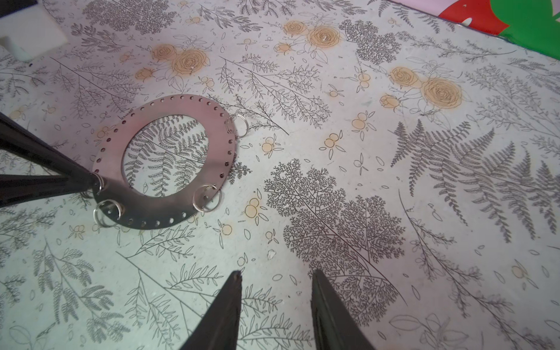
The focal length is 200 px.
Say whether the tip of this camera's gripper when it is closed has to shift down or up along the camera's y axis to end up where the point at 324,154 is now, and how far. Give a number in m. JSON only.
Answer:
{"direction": "up", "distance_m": 0.065}

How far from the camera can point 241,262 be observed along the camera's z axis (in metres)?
0.154

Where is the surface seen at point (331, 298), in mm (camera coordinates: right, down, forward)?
(20, 45, 74)

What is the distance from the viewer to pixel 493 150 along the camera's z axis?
181 mm

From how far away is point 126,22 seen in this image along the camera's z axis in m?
0.281

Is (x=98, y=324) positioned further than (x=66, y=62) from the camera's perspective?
No

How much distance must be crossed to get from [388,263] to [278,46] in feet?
0.814

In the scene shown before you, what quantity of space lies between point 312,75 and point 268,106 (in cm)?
6.4

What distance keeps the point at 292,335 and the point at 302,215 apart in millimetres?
79

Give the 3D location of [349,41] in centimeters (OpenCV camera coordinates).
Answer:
(9.1, -15.0, 24.4)

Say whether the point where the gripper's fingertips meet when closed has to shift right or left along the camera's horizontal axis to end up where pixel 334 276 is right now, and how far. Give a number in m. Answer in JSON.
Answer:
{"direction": "right", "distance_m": 0.045}

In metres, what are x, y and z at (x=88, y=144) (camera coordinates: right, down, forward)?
(-0.195, -0.025, 0.204)

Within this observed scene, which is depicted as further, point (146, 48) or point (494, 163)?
point (146, 48)

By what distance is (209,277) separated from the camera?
0.496 ft

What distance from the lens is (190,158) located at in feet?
0.630

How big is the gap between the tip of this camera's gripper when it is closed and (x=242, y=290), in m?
0.067

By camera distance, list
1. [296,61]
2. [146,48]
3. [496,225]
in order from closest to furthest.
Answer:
[496,225], [296,61], [146,48]

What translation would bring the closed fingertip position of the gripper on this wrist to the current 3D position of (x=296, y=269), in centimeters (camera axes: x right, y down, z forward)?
(1.6, 2.0, 5.7)

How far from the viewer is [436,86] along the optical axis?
0.212 metres

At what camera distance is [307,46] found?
0.802ft

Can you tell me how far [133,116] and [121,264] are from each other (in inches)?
5.60

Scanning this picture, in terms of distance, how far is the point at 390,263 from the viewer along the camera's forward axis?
0.490 feet

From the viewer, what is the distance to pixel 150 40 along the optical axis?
0.863 feet

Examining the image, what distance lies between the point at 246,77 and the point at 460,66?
24.3 cm

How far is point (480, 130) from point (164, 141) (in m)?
0.312

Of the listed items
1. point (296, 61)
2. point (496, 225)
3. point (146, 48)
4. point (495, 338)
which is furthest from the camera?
point (146, 48)

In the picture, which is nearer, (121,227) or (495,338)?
(495,338)
